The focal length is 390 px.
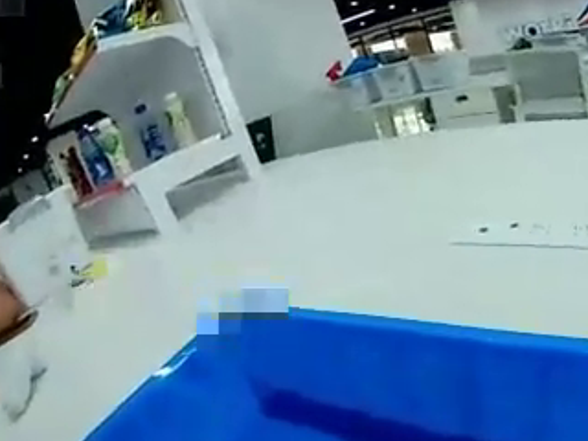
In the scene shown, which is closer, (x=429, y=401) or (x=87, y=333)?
(x=429, y=401)

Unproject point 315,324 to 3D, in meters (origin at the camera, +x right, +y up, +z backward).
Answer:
(0.011, -0.052, -0.190)

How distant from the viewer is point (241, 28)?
257.9 centimetres

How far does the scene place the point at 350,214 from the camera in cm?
54.8

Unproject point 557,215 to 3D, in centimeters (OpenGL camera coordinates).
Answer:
(27.3, 1.7, -34.0)

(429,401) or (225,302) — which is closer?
(429,401)

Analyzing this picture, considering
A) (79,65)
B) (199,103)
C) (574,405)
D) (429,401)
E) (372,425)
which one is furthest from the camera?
(199,103)

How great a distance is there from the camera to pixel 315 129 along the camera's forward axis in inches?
80.36

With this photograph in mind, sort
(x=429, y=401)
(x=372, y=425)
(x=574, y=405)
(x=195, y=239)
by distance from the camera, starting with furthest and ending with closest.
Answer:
(x=195, y=239) → (x=372, y=425) → (x=429, y=401) → (x=574, y=405)

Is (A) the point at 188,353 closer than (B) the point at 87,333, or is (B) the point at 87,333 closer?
(A) the point at 188,353

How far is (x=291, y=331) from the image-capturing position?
0.205 m

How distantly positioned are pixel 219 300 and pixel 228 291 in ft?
0.065

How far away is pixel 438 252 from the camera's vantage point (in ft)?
1.174

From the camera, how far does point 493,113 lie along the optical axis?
1.929m

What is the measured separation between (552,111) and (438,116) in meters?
0.679

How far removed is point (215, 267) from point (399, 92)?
7.033 ft

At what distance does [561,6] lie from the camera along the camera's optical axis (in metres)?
5.265

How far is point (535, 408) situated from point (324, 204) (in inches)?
20.69

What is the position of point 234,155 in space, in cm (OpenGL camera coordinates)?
(-17.2, 19.2, -110.8)

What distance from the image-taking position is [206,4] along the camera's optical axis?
8.605 feet

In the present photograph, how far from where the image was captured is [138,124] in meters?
1.239

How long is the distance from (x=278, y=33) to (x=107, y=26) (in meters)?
1.910

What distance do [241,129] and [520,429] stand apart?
109.0 centimetres
